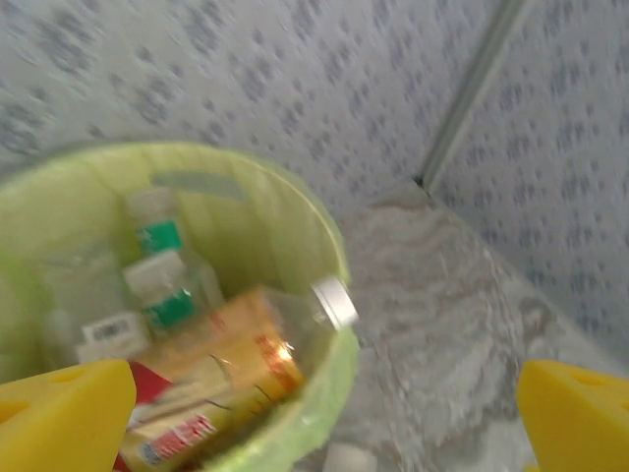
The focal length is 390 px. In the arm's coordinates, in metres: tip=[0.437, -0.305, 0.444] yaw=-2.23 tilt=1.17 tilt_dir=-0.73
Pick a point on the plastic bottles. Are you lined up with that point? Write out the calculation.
Plastic bottles: at (162, 285)
Where the gripper would land if it went straight down: below the image
Error right in the image ~ -0.092 m
Error up in the image ~ 0.115 m
Image right, in the arm's axes = (cos(yaw), sin(yaw)) = (cos(-2.23), sin(-2.23)) = (-0.612, -0.790)
Image up, in the arm's axes = (-sin(yaw), cos(yaw)) = (0.790, -0.612)
Move = error right * image right + error up * image up = -0.092 * (-0.612, -0.790) + 0.115 * (0.790, -0.612) = (0.147, 0.002) m
Goal = tip + move = (0.437, -0.305) + (0.147, 0.002) = (0.584, -0.303) m
Distance to move = sqrt(0.147**2 + 0.002**2) = 0.147 m
Lined up (within 0.02 m)? 0.147 >= 0.02, so no
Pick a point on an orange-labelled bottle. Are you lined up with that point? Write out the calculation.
Orange-labelled bottle: at (236, 364)
Where the gripper would land if it went straight down: below the image
Error right in the image ~ -0.030 m
Error up in the image ~ 0.049 m
Image right, in the arm's axes = (cos(yaw), sin(yaw)) = (cos(-2.23), sin(-2.23)) = (-0.612, -0.790)
Image up, in the arm's axes = (-sin(yaw), cos(yaw)) = (0.790, -0.612)
Move = error right * image right + error up * image up = -0.030 * (-0.612, -0.790) + 0.049 * (0.790, -0.612) = (0.057, -0.006) m
Goal = tip + move = (0.437, -0.305) + (0.057, -0.006) = (0.494, -0.311) m
Distance to move = sqrt(0.057**2 + (-0.006)**2) = 0.057 m
Lined up (within 0.02 m)? 0.057 >= 0.02, so no
